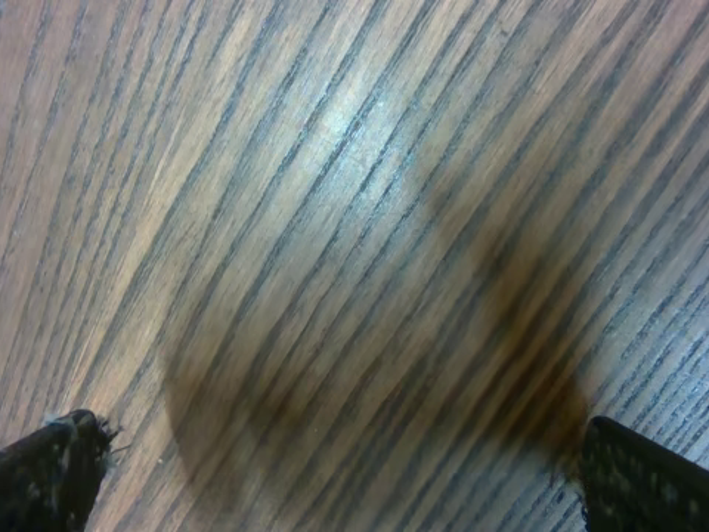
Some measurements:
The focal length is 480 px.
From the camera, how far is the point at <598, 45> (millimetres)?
89 millimetres

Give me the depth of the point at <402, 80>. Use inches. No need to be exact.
4 inches

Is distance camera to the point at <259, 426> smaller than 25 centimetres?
yes

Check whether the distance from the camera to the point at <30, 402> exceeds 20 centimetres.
no

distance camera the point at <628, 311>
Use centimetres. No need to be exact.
10 centimetres

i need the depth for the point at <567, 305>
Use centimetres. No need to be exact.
10 centimetres

